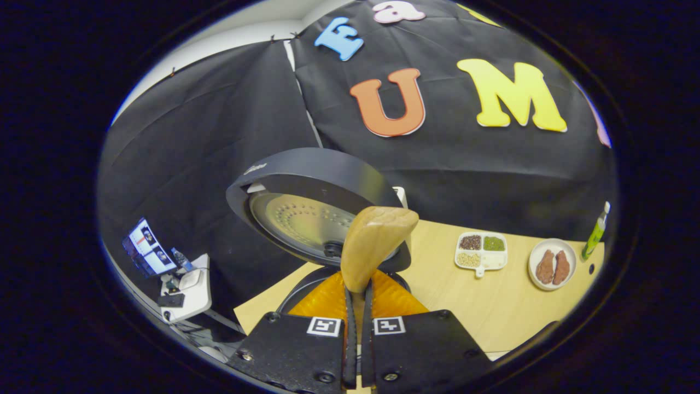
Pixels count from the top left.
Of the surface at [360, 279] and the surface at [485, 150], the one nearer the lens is the surface at [360, 279].
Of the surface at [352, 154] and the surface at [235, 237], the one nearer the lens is the surface at [352, 154].
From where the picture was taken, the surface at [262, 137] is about 75.6 centimeters away.
